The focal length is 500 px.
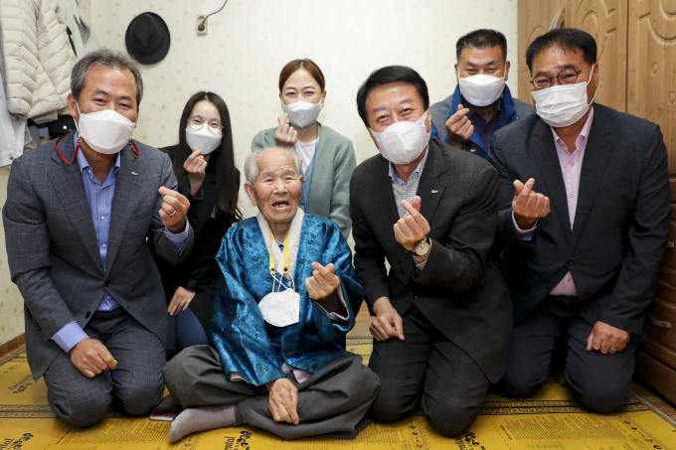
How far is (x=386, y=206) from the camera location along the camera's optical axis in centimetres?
220

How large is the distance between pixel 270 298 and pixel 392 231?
602 millimetres

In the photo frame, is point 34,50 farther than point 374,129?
Yes

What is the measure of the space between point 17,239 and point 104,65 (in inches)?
32.2

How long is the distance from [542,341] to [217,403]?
152 centimetres

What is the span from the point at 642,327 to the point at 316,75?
2.26 metres

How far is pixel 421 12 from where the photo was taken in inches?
160

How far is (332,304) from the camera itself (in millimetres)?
2035

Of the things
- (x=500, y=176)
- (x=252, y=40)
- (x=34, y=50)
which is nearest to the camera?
(x=500, y=176)

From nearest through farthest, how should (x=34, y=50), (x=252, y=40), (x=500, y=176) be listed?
1. (x=500, y=176)
2. (x=34, y=50)
3. (x=252, y=40)

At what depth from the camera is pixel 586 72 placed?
2.17 meters

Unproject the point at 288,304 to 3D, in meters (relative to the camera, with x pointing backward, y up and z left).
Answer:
(-2.11, -0.34, 0.21)

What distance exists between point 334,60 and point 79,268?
8.77 ft

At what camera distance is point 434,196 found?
2.07 m

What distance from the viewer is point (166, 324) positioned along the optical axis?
243 centimetres

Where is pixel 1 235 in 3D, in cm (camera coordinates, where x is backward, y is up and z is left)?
(-297, -7, 201)

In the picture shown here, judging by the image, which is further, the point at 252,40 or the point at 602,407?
the point at 252,40

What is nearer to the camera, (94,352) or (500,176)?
(94,352)

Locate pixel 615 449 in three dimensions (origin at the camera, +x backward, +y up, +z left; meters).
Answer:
(-1.84, -0.83, -1.03)

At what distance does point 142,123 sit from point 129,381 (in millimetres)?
2643

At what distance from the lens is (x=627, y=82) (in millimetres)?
2598

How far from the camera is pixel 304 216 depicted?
2.30 metres

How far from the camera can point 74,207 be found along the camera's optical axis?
210cm
